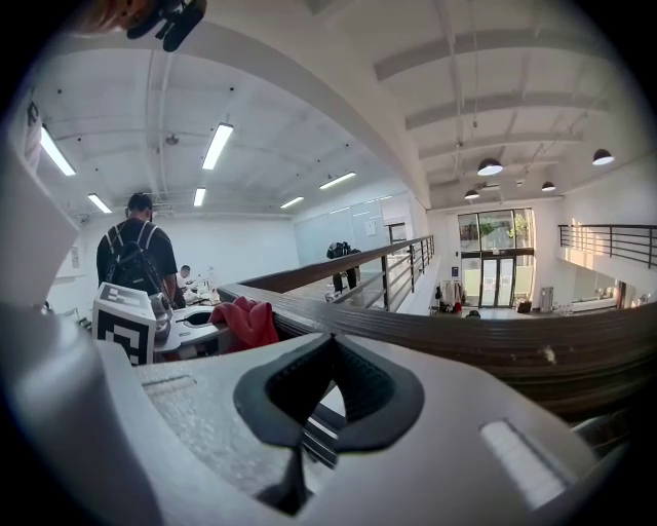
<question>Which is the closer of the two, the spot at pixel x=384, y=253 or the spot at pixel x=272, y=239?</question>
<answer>The spot at pixel x=384, y=253 is closer.</answer>
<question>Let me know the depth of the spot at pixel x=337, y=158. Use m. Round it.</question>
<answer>Roughly 4.1 m.</answer>
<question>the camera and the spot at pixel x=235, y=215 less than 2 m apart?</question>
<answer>no</answer>
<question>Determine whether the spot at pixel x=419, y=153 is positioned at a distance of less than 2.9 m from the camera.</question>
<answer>no</answer>
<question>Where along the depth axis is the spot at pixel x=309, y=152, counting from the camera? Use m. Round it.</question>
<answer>Estimated at 3.7 m.</answer>
